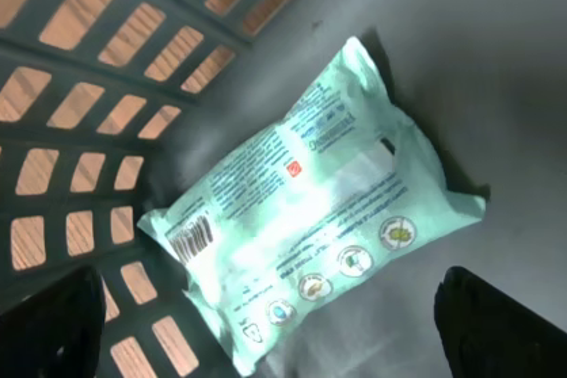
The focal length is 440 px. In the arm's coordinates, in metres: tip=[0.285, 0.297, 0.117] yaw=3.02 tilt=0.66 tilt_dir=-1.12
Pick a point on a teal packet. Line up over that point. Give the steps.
Teal packet: pixel (323, 199)
Spot straight below the gripper: (342, 243)
Error right in the picture ≈ -0.006 m
Error up in the picture ≈ 0.016 m
Picture right, in the arm's axes = (cos(yaw), sin(yaw)) = (cos(3.02), sin(3.02)) = (-0.993, 0.121)
Picture up, in the arm's axes = (-sin(yaw), cos(yaw)) = (-0.121, -0.993)
Move = error right · picture right + error up · picture up = -0.006 · (-0.993, 0.121) + 0.016 · (-0.121, -0.993) = (0.004, -0.017) m
Goal = tip + move = (0.285, 0.297) + (0.004, -0.017) = (0.289, 0.280) m
Distance to move = √(0.004² + (-0.017)²) = 0.017 m
Already lined up (within 0.02 m)? 0.017 < 0.02, so yes
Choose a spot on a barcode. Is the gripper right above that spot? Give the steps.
Barcode: pixel (193, 240)
Spot straight below the gripper: (342, 243)
Error right in the picture ≈ -0.065 m
Error up in the picture ≈ -0.004 m
Picture right, in the arm's axes = (cos(yaw), sin(yaw)) = (cos(3.02), sin(3.02)) = (-0.993, 0.121)
Picture up, in the arm's axes = (-sin(yaw), cos(yaw)) = (-0.121, -0.993)
Move = error right · picture right + error up · picture up = -0.065 · (-0.993, 0.121) + (-0.004) · (-0.121, -0.993) = (0.065, -0.004) m
Goal = tip + move = (0.285, 0.297) + (0.065, -0.004) = (0.350, 0.293) m
Distance to move = √(0.065² + (-0.004)²) = 0.065 m
Lined up (within 0.02 m)? 0.065 ≥ 0.02, so no
